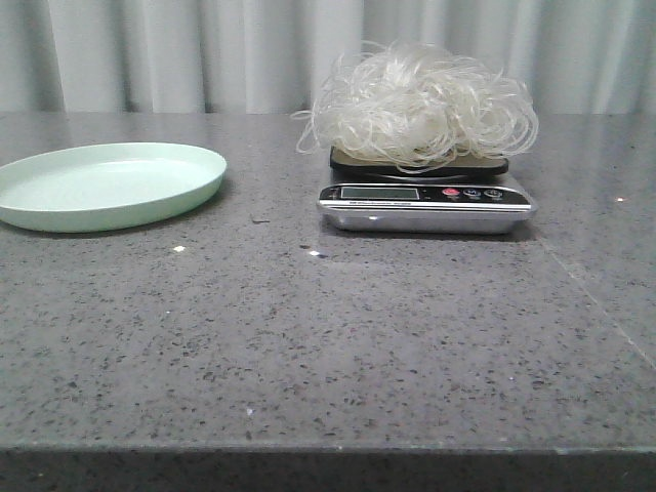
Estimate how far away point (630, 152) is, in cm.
84.4
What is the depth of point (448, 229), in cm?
33.3
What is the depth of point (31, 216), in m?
0.327
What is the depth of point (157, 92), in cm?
75.8
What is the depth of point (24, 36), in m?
0.763
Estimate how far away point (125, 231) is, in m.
0.345
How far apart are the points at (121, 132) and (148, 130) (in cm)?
5.2
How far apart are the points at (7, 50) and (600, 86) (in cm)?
88.2
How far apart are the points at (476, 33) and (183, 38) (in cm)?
44.8
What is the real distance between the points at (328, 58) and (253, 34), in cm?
11.3
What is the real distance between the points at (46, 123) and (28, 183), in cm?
45.6
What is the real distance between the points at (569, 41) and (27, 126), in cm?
86.0
